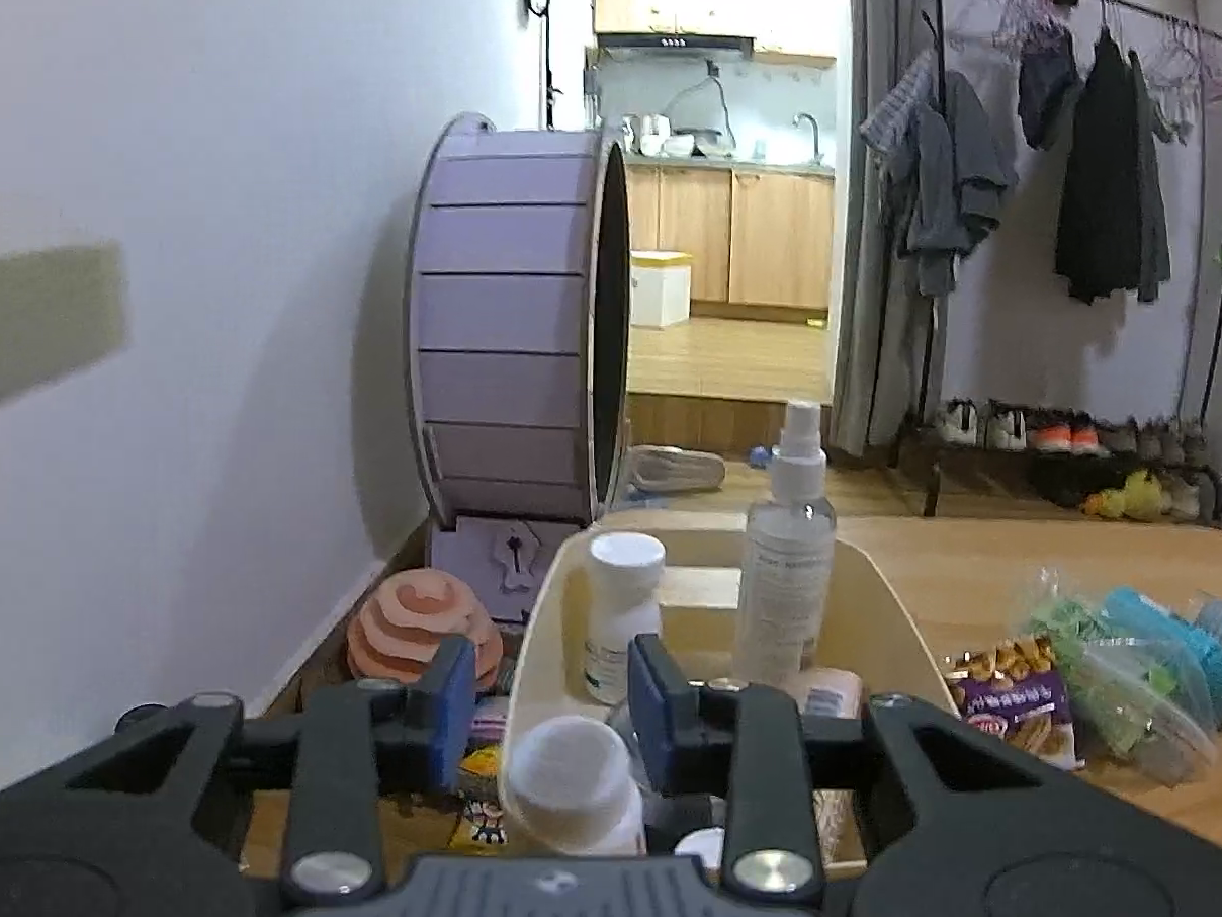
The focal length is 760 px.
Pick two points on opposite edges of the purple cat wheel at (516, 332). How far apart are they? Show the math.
Real size ≈ 64.2 cm
Endpoints: (513, 517), (520, 131)
Apparent size = sqrt((520 - 513)^2 + (517 - 131)^2) = 386 px
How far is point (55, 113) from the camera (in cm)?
50.6
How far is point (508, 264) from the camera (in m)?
1.055
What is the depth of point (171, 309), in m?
0.728
